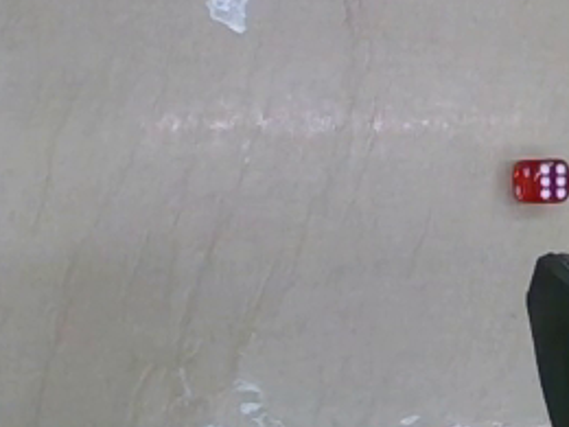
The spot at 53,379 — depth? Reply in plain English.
The spot at 53,379 has a depth from the camera of 346 mm.
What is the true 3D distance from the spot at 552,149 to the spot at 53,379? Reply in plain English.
A straight line from the spot at 552,149 to the spot at 53,379 would be 216 mm long.
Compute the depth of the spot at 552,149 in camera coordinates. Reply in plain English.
The range from the camera to the spot at 552,149 is 390 mm.
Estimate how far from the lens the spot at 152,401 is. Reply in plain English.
From the lens, the spot at 152,401 is about 355 mm away.
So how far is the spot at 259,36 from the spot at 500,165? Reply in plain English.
From the spot at 259,36 to the spot at 500,165 it is 112 mm.
